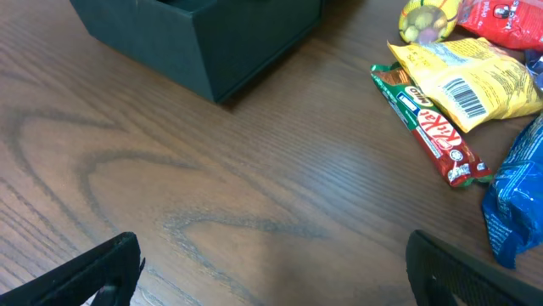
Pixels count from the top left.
With pixel x growing to the right, is the gripper's x-coordinate smaller or larger than the blue packet at [513, 198]'s in the camera image?
1: smaller 2: larger
1
In a coordinate system for this image where y increases upward, would the yellow packet at [473, 80] get a higher y value than the blue packet at [513, 198]?
1: no 2: yes
2
If the gripper moved left, as seen from its wrist camera, would that carry it toward the yellow packet at [473, 80]?
1: no 2: yes
1
